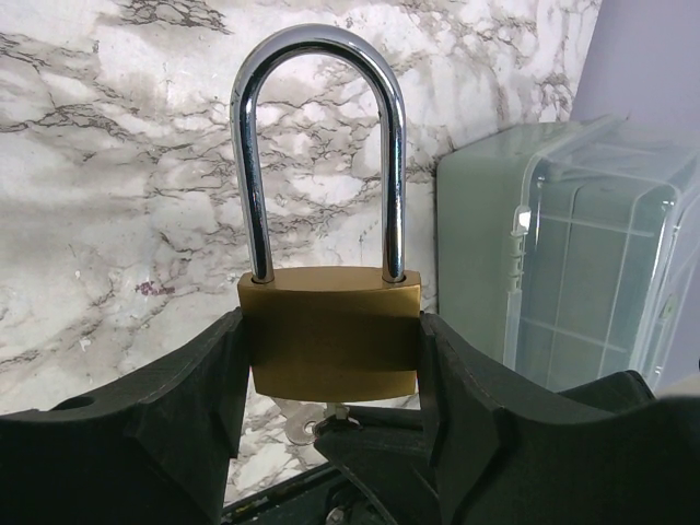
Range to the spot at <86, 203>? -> about 0.239 m
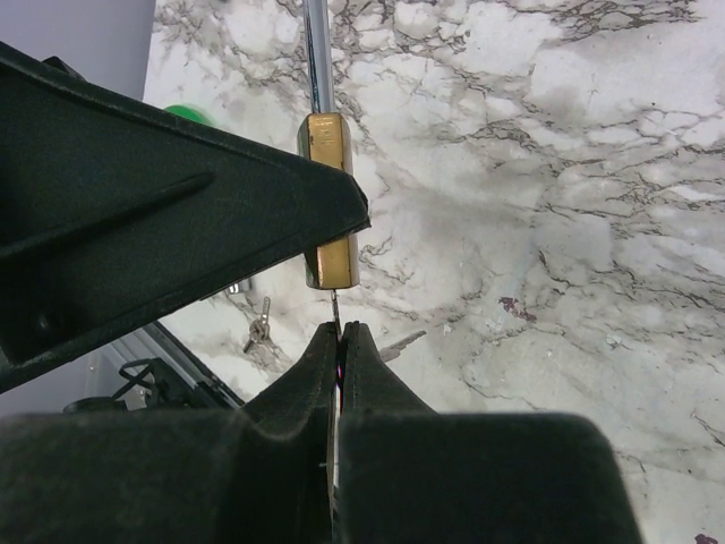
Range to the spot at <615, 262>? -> about 0.237 m
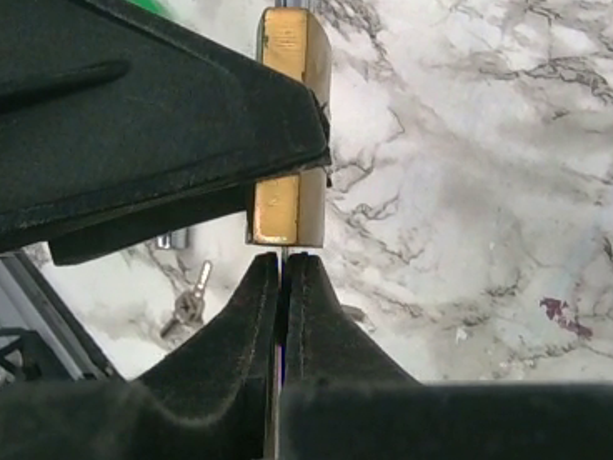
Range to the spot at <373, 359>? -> about 0.087 m
